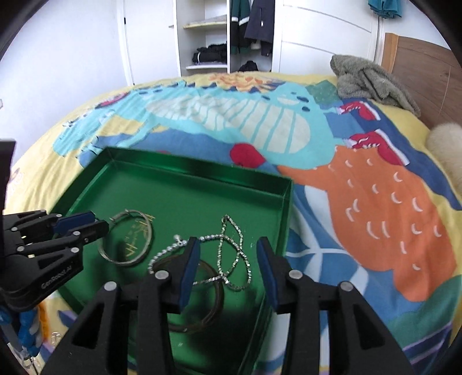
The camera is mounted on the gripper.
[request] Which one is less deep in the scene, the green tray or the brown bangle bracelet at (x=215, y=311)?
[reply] The brown bangle bracelet
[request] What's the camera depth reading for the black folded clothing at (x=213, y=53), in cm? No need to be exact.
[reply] 107 centimeters
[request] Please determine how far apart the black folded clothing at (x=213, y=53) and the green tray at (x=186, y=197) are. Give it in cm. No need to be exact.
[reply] 141 centimeters
